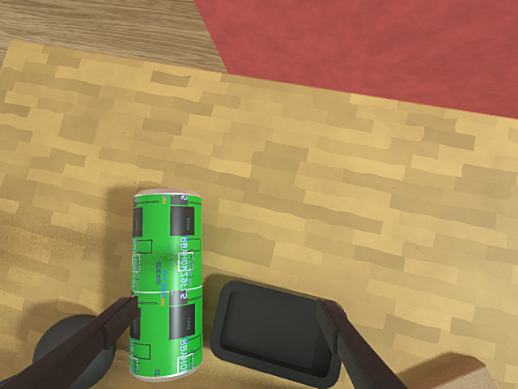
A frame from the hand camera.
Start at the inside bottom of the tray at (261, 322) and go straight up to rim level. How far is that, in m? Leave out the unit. 0.011
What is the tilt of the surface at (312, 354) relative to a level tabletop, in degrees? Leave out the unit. 0
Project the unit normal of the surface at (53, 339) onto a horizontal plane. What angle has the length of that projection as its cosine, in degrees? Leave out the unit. 54
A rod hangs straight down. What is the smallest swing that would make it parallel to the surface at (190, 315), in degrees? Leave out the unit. 28
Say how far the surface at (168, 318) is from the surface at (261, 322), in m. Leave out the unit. 0.074
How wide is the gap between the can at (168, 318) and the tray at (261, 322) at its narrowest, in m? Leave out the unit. 0.005
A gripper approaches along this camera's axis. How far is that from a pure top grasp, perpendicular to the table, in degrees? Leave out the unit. 12
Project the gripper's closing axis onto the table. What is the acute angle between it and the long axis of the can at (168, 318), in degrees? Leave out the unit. 87
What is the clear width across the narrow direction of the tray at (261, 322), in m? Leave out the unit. 0.045
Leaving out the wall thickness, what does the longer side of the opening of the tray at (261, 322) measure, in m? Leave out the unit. 0.084
